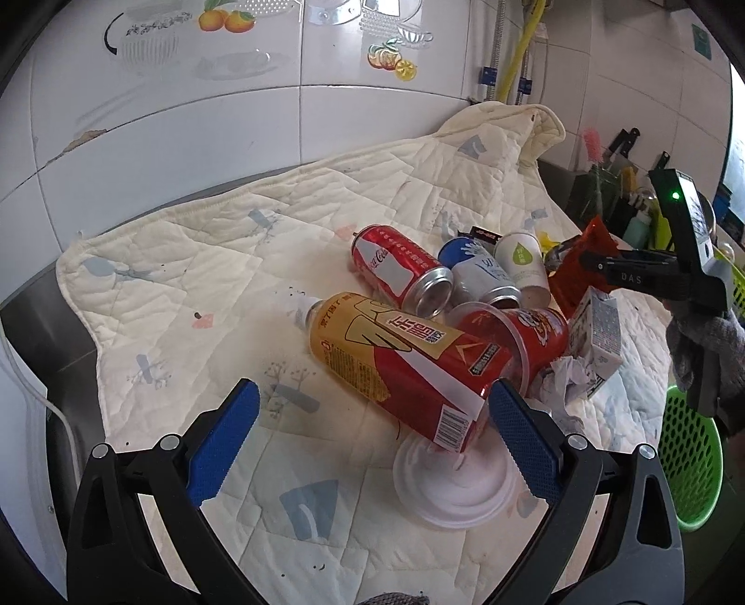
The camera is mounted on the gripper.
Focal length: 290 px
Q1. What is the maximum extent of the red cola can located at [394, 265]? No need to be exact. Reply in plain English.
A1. Estimated 120 mm.

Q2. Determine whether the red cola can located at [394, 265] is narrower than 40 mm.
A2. no

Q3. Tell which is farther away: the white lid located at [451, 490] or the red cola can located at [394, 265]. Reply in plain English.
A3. Looks like the red cola can.

